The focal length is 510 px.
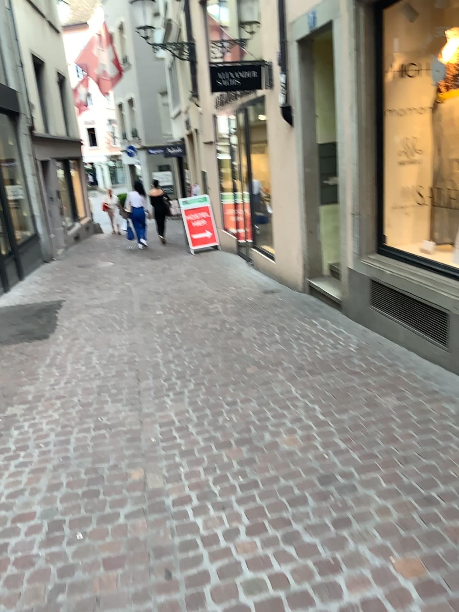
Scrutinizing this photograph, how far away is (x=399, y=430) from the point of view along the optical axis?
2.83 m

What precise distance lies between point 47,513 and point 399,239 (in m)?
3.65

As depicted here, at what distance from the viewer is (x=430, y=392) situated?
11.0 feet

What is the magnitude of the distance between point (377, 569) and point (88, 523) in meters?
1.26

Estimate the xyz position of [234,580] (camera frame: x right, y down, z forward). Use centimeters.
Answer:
(2, 106, 193)

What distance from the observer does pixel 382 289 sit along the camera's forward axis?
4.36 metres

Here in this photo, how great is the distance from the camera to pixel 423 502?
2.25 m

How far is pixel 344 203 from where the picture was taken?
4602 millimetres

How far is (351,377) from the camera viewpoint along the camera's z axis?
362 cm

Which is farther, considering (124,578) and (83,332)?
(83,332)

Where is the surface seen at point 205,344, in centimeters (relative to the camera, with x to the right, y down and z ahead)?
(-20, 40, 452)

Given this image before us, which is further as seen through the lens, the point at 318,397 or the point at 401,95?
the point at 401,95

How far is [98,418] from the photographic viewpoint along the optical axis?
134 inches

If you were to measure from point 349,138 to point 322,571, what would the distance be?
11.4 ft

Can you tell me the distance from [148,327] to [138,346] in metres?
0.43

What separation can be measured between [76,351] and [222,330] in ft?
4.37

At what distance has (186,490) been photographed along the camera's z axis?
8.27 ft

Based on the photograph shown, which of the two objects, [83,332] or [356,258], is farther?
[83,332]

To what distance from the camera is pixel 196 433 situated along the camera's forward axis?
10.2ft

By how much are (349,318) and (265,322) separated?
78 cm

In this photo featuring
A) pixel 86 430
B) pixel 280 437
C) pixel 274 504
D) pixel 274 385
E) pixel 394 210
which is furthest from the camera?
pixel 394 210

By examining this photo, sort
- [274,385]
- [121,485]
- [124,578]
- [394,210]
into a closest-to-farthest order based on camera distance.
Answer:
[124,578] < [121,485] < [274,385] < [394,210]

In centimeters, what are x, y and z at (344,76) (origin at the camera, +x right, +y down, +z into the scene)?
(95, -184, 420)
